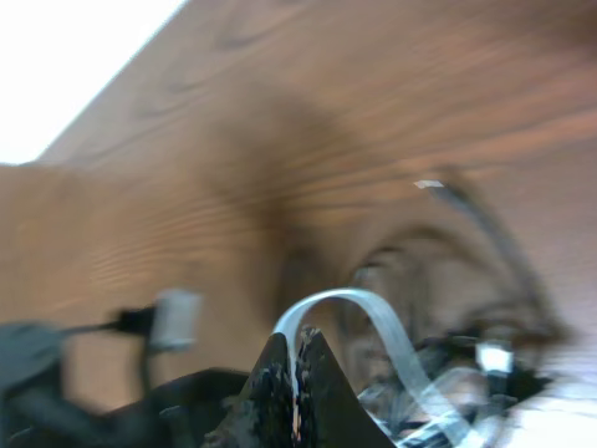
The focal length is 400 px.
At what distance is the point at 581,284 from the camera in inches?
9.88

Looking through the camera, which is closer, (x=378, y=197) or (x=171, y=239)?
(x=378, y=197)

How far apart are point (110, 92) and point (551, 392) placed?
0.688 m

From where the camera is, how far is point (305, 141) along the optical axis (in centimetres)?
38.8

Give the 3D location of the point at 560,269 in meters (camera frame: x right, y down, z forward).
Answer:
(0.165, 0.029, 0.258)

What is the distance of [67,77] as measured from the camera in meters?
0.654

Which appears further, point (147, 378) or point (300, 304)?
point (300, 304)

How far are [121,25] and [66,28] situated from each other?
74mm

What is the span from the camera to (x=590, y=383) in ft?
0.812

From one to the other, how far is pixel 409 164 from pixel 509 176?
72mm

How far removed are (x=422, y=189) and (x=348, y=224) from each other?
71 mm

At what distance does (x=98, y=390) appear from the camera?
64.6 centimetres

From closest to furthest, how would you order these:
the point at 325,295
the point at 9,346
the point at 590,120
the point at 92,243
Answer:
1. the point at 9,346
2. the point at 590,120
3. the point at 325,295
4. the point at 92,243

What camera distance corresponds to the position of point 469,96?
29.5 cm

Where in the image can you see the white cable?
[389,330]

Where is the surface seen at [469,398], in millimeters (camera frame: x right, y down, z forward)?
(122, 124, 290)

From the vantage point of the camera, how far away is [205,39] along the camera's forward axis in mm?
489

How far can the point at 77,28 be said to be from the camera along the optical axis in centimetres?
54.9
